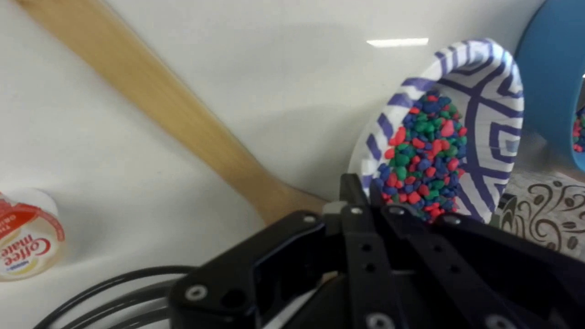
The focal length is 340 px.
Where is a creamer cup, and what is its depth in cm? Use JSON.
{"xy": [30, 242], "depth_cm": 14.6}
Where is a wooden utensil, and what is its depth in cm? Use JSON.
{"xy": [159, 100], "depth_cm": 16.4}
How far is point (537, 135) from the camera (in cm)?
34.0
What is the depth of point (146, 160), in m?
0.179
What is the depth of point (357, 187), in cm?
15.0
